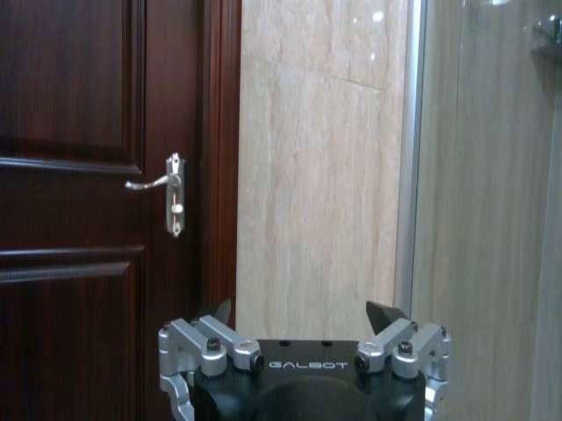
How far back from the lens is the spot at pixel (236, 48)? Use cm. Digits only.
60.5
Distance of the spot at pixel (136, 132) relative to the spot at pixel (228, 255)? Use cm. Digits only.
29.8
Tell me how far into the scene the spot at pixel (136, 132) sits, measured from the camera. Use cm. Digits only.
64.4
Tell me if the spot at pixel (174, 74) is nearer to the camera than 100 centimeters.
yep
What's the depth to the spot at pixel (289, 317)? Use cm. Digits only.
70.6
